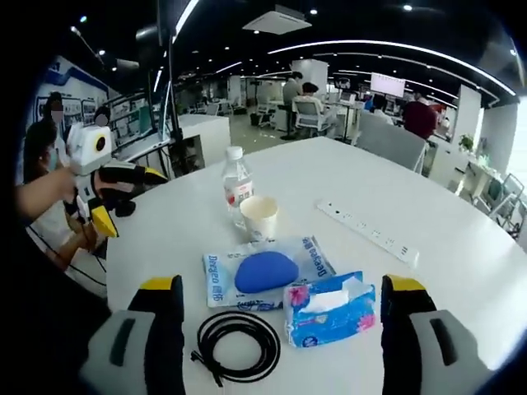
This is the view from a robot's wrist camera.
Give me a length estimate for the paper cup.
Answer: 8.9cm.
What's the camera depth reading for the bottle?
Answer: 33.3cm.
Width of the paper cup please.
Answer: 5.7cm.
